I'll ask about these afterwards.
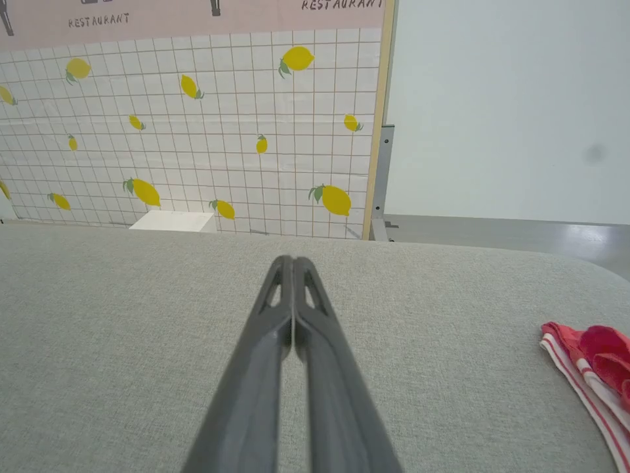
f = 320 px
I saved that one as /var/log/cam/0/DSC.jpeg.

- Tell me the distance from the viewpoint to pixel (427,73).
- It's about 90.5 centimetres away.
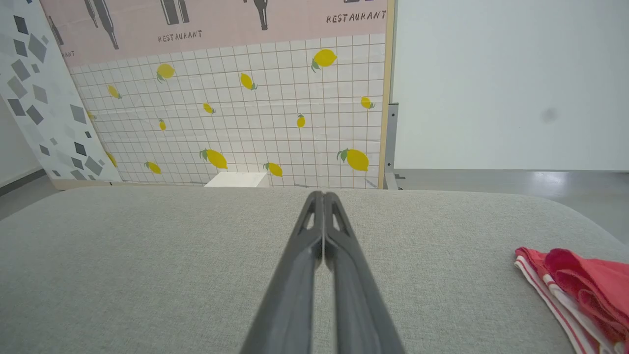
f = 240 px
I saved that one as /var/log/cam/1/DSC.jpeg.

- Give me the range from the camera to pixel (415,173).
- Somewhere near 109.3 centimetres.
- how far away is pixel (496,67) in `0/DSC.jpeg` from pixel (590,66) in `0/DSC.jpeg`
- Roughly 22.7 centimetres.
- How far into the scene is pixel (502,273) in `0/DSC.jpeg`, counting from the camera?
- Maybe 38.7 centimetres.
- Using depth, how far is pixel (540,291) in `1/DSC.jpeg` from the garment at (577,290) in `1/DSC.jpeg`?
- About 3.2 centimetres apart.
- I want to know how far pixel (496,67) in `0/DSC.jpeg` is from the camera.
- Somewhere near 88.3 centimetres.
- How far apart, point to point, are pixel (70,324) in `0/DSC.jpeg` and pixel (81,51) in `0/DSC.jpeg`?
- Roughly 84.6 centimetres.
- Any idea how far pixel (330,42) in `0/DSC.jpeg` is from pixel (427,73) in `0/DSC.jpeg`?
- Around 31.6 centimetres, point to point.
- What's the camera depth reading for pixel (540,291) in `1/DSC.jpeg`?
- The depth is 23.0 centimetres.
